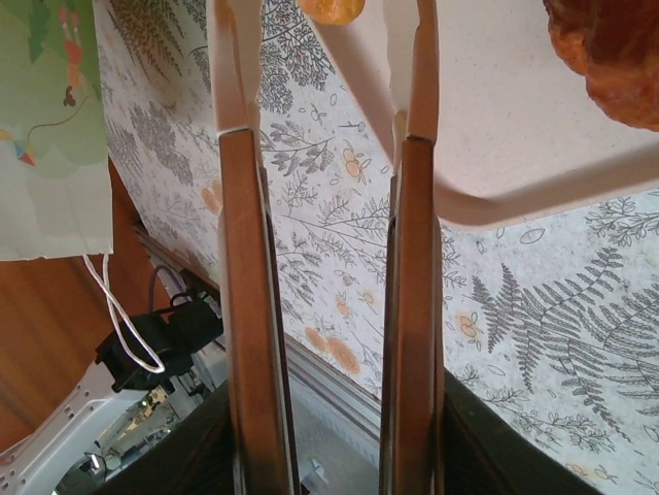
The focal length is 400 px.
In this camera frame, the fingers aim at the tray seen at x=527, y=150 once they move up.
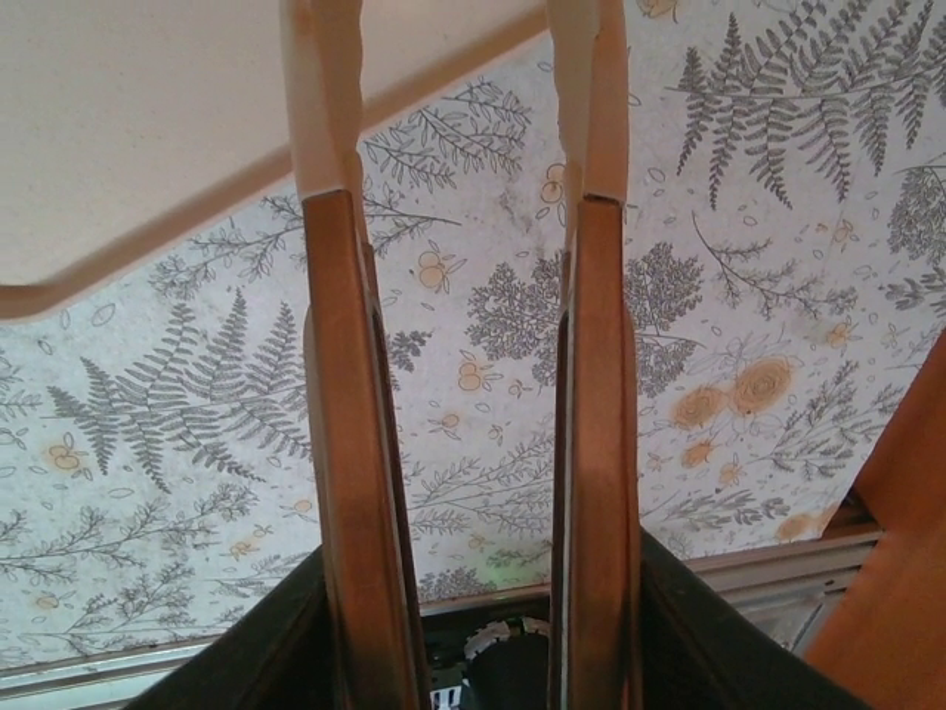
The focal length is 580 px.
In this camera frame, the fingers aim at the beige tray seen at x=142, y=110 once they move up.
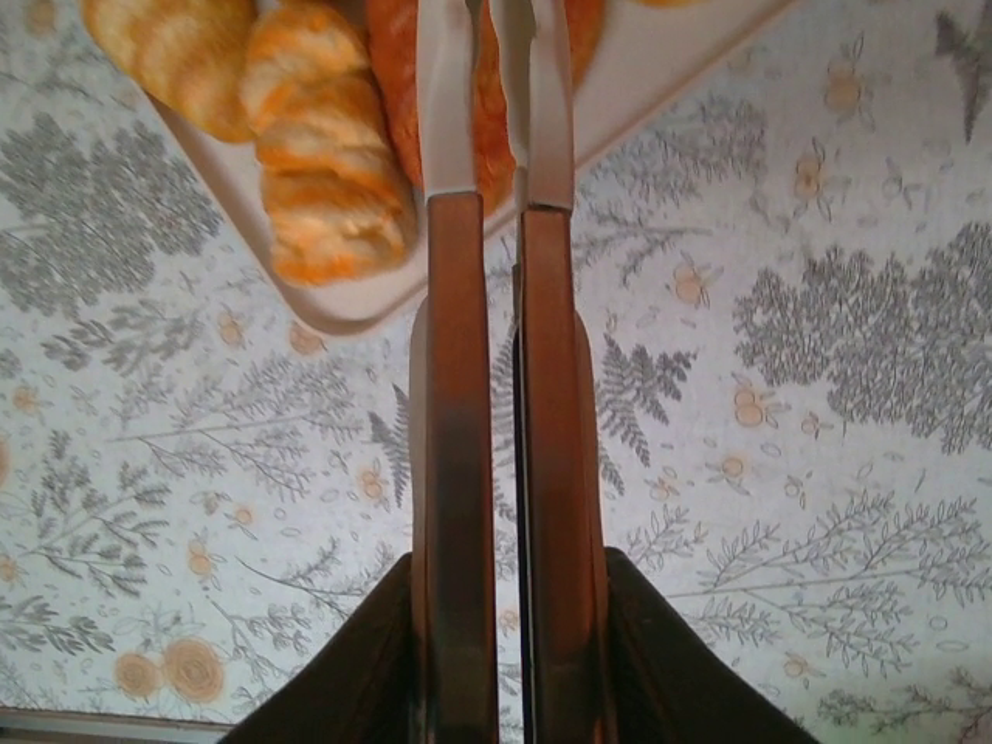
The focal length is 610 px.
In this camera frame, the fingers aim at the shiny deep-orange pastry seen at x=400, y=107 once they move up.
